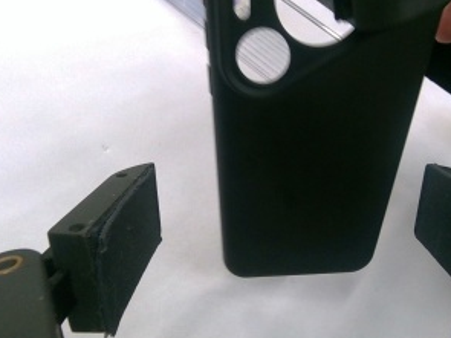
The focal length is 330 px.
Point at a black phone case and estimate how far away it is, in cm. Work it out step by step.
Location: (314, 127)
Endpoints: (216, 135), (405, 135)
Apparent span = 405 - 216 = 189 px
Physical span ~ 7.3 cm
Depth = focal length * physical span / apparent span = 330 * 7.3 / 189 = 12.7 cm
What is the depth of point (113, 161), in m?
0.212
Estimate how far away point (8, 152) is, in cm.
19.2
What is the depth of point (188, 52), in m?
0.304
